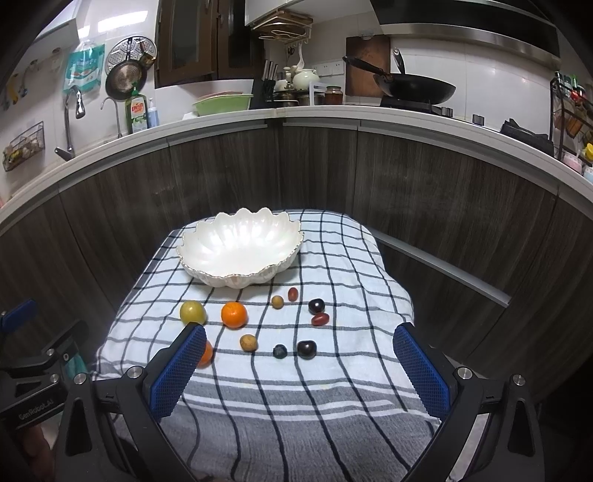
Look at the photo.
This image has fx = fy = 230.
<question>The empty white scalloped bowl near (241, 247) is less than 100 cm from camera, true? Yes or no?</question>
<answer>Yes</answer>
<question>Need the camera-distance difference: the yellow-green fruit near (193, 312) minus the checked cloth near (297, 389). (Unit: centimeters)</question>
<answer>7.5 cm</answer>
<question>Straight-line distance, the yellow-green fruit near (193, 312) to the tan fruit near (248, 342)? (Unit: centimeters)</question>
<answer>11.1 cm</answer>
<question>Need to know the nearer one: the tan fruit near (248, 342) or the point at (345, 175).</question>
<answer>The tan fruit near (248, 342)</answer>
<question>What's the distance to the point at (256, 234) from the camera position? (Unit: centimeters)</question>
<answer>58.7 cm</answer>
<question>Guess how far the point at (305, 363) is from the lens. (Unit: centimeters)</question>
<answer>30.5 cm</answer>
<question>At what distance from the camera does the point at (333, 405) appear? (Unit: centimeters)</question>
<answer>24.5 cm</answer>
